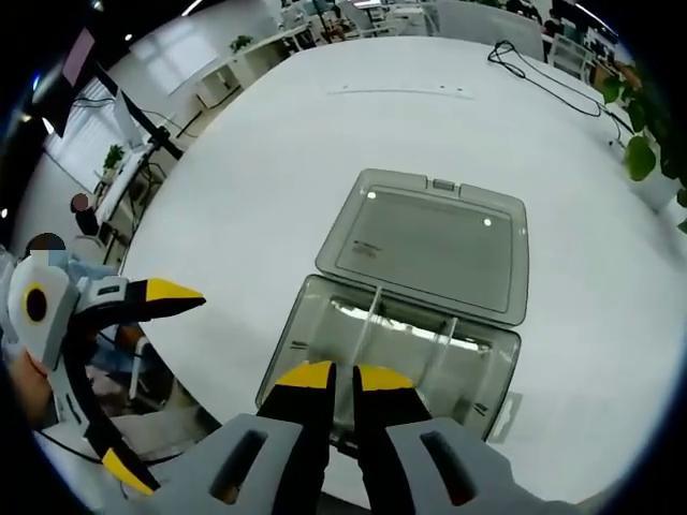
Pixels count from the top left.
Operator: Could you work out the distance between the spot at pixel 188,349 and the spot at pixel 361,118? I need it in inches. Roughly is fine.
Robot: 16 in.
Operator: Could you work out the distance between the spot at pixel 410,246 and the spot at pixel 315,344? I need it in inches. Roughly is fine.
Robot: 5 in.
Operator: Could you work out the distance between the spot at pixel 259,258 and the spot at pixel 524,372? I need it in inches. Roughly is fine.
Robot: 12 in.
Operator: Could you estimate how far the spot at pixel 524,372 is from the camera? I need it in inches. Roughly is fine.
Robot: 5 in.
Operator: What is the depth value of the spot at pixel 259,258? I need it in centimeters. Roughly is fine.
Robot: 25 cm.
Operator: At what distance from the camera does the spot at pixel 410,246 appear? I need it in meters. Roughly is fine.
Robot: 0.18 m.
